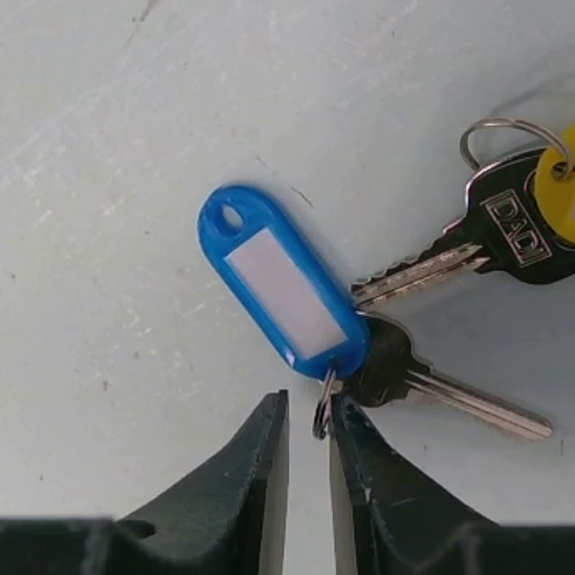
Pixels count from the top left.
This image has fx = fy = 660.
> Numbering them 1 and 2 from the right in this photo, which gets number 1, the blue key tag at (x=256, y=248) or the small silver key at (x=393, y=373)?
The small silver key
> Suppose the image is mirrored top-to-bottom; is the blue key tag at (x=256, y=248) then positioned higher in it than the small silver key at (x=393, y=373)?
No
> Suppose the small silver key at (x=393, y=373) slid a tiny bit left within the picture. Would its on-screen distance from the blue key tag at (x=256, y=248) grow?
No
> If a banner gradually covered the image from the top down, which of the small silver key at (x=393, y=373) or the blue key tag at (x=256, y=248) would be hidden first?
The blue key tag
